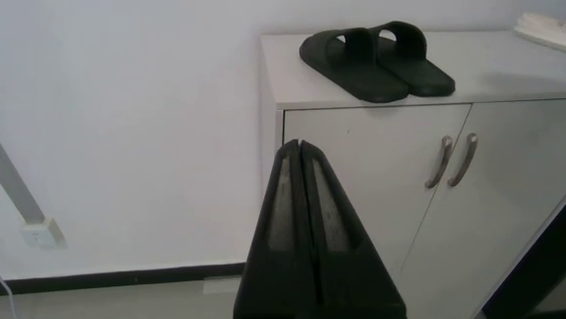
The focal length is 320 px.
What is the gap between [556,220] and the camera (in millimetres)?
655

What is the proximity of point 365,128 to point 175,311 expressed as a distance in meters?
0.88

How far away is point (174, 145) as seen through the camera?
2.522 ft

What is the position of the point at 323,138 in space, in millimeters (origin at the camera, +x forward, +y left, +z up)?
(446, -54, 30)

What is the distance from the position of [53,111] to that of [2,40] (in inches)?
6.06

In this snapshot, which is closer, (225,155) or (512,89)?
(512,89)

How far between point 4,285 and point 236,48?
0.99 m

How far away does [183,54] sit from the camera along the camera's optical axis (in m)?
0.66

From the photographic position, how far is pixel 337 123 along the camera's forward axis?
436 mm

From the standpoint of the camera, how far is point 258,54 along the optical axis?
67.7cm

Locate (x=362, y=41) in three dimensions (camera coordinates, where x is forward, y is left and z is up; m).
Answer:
(0.494, -0.119, 0.179)

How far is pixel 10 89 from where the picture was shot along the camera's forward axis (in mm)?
639

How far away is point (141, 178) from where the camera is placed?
808 mm

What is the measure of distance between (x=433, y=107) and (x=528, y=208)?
1.150 ft

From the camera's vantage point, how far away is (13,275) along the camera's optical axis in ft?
3.10

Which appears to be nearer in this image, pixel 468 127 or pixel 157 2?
pixel 468 127

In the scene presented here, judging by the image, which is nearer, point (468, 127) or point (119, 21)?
point (468, 127)

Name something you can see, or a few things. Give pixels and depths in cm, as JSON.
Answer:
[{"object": "black slippers", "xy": [378, 61], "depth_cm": 49.6}, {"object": "cabinet", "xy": [373, 161], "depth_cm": 49.2}]
